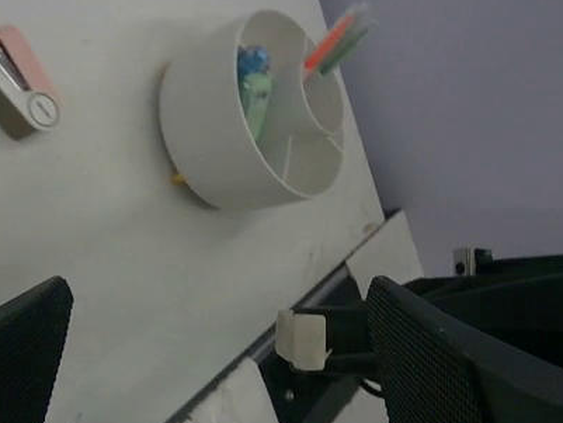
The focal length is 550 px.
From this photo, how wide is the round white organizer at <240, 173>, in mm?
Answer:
144
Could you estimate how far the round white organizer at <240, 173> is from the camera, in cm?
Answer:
38.9
